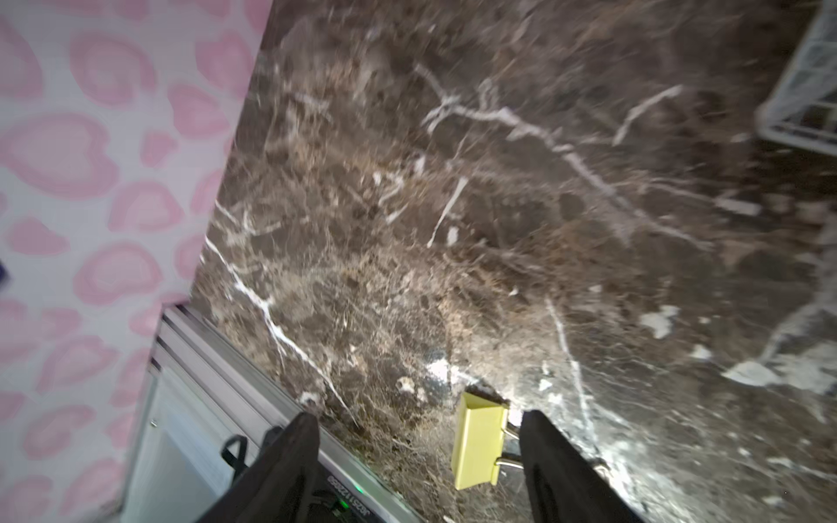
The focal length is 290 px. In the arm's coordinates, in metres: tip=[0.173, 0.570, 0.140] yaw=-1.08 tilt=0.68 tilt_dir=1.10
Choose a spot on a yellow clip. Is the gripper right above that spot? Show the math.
Yellow clip: pixel (481, 416)
Spot straight below the gripper: (491, 351)
Error right in the picture ≈ -0.004 m
Error up in the picture ≈ -0.037 m
Picture right, in the arm's axes = (cos(yaw), sin(yaw)) = (cos(-1.08), sin(-1.08)) = (0.471, -0.882)
Picture up, in the arm's axes = (-sin(yaw), cos(yaw)) = (0.882, 0.471)
Move = error right × picture right + error up × picture up = -0.004 × (0.471, -0.882) + (-0.037) × (0.882, 0.471) = (-0.035, -0.014) m
Target = tip + move = (0.173, 0.570) + (-0.035, -0.014) = (0.138, 0.556) m
Distance to move = √((-0.035)² + (-0.014)²) = 0.038 m
Lined up (within 0.02 m)? 0.038 ≥ 0.02, so no
